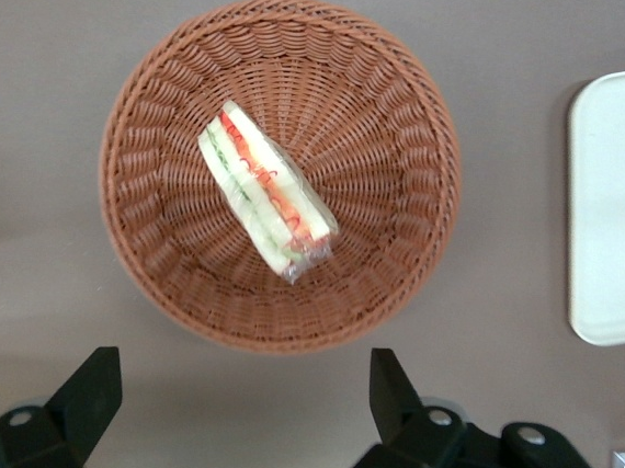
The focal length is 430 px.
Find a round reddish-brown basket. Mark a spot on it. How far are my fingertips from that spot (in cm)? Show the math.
Where the fingertips would meet: pixel (248, 354), depth ≈ 16.3 cm
Round reddish-brown basket: pixel (386, 113), depth ≈ 37.0 cm
Forward = object depth - fingertip depth = 37.0 - 16.3 = 20.7 cm
Right of the fingertips ≈ 10.5 cm
Down from the fingertips ≈ -14.4 cm
Straight-line distance = √(forward² + right² + down²) = √(20.7² + 10.5² + (-14.4)²) = 27.3 cm
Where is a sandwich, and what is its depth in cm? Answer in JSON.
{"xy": [261, 190], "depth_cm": 29.9}
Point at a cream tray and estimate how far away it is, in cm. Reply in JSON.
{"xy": [601, 223], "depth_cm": 40.7}
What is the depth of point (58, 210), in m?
0.408
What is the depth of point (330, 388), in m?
0.456
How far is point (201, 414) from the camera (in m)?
0.465
